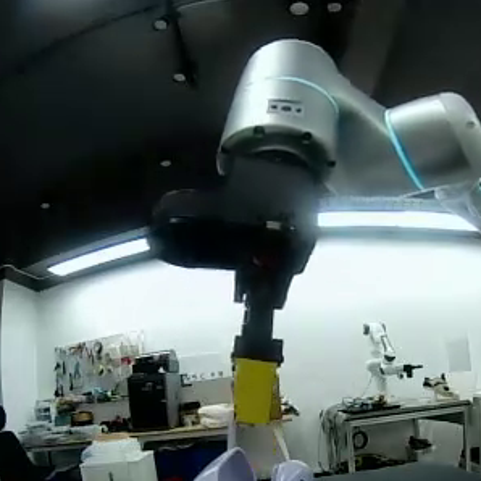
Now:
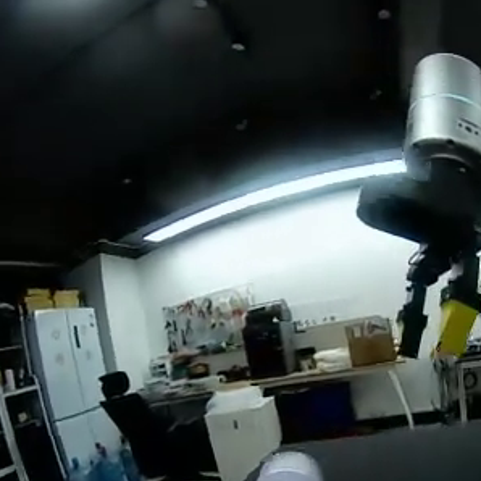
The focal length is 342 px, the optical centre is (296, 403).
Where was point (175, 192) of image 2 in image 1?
[87, 224]
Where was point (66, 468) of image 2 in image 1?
out of view
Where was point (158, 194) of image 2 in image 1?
[71, 224]
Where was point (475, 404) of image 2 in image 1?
[365, 465]
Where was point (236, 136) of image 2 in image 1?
[155, 175]
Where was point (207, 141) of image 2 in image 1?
[127, 176]
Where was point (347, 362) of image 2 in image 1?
[231, 419]
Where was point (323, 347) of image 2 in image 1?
[208, 402]
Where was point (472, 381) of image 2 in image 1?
[362, 441]
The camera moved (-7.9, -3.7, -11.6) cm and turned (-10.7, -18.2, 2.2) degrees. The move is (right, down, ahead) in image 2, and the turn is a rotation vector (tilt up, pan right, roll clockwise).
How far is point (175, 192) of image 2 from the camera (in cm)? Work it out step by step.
In image 1: (87, 224)
Lens distortion: too large to triangulate
Depth by eye ≈ 287.6 cm
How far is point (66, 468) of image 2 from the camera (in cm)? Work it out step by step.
In image 1: out of view, so can't triangulate
Depth by eye ≈ 258.8 cm
